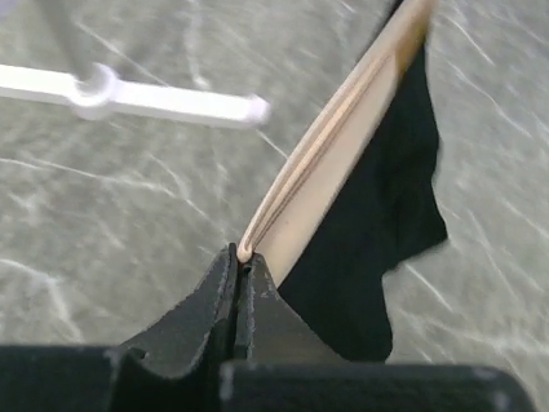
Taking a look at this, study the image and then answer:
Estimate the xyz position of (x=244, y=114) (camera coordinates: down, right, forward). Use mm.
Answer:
(-94, -31, 519)

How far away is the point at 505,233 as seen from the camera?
491 mm

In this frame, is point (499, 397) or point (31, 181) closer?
point (499, 397)

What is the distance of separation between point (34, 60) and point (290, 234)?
528 millimetres

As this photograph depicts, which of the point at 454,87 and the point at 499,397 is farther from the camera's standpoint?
the point at 454,87

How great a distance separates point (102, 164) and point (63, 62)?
0.15 m

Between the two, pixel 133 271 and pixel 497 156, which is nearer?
pixel 133 271

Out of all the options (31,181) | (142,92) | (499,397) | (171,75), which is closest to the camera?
(499,397)

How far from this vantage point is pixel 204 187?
1.648ft

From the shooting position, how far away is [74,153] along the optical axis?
51.6 cm

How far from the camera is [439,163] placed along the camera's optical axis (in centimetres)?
52.4

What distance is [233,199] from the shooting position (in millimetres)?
497

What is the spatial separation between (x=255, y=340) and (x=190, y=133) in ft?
1.53

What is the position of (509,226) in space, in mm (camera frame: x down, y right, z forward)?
(20, 229, 494)

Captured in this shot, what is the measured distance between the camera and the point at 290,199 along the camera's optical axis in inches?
6.53

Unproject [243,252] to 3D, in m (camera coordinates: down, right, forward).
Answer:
(0.013, -0.009, 0.140)

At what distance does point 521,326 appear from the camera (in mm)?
449

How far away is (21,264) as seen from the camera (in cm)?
45.8

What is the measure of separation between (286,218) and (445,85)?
476 mm

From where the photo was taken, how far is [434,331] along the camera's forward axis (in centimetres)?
44.4

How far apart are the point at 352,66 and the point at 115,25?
0.29 metres

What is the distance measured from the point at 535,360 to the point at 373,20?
419 mm

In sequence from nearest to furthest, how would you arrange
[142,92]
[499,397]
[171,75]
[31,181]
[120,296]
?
[499,397] < [120,296] < [31,181] < [142,92] < [171,75]
